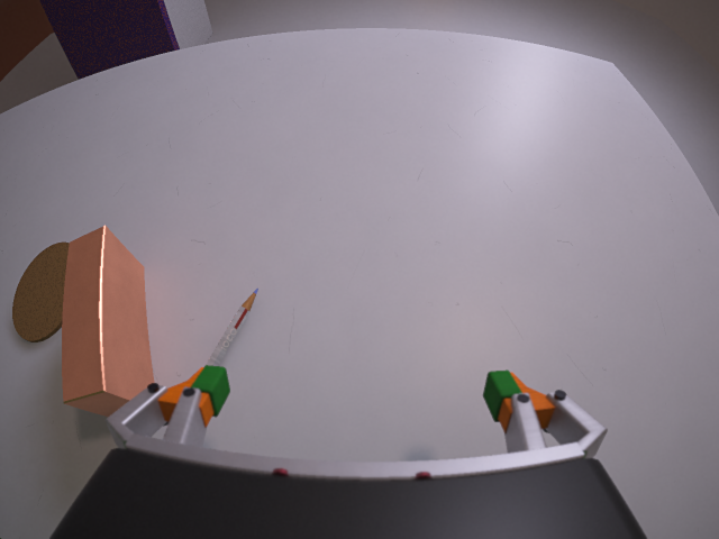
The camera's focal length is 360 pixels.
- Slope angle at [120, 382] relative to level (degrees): 90°
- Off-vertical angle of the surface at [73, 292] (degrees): 90°
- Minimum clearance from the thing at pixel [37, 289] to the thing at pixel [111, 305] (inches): 1.2 in
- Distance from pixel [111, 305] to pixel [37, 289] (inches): 5.7 in
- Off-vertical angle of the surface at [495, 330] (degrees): 90°
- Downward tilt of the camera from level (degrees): 61°
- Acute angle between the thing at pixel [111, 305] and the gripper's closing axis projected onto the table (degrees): 68°
